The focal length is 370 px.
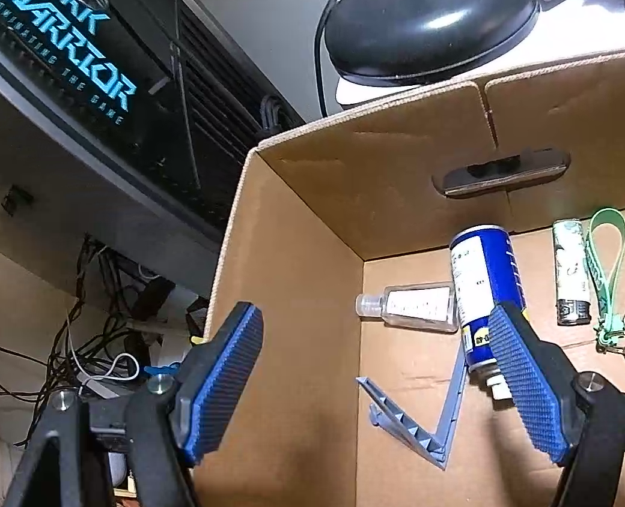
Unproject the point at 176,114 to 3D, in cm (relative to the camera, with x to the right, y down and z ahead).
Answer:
(-9.7, -9.1, 23.0)

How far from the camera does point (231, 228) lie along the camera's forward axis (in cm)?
18.6

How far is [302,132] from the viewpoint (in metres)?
0.193

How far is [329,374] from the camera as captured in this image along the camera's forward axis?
23.8 cm

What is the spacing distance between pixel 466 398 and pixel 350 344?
0.307 feet

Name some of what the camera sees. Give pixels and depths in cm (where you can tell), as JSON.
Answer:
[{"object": "lighter", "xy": [570, 272], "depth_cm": 20.7}, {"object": "blue spray can", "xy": [483, 290], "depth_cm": 20.8}, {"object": "small clear bottle", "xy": [414, 308]}, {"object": "black computer case", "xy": [77, 50], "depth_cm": 16.5}, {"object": "cardboard box", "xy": [300, 266], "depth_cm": 23.3}, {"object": "green keychain", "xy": [611, 323], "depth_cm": 17.1}]

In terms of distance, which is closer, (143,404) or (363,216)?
(143,404)

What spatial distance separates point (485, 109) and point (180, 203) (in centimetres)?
19.5

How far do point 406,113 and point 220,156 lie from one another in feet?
0.480

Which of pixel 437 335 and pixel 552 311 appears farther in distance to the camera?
pixel 437 335

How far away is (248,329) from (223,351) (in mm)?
16

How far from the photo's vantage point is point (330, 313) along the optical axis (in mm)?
255

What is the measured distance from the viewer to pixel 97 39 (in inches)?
6.86

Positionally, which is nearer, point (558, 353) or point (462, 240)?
point (558, 353)

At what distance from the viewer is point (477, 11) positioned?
156 mm

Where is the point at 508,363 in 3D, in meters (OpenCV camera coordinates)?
(0.054, 0.033, 0.091)

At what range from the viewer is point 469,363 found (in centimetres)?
20.4

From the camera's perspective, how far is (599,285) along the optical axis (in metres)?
0.189
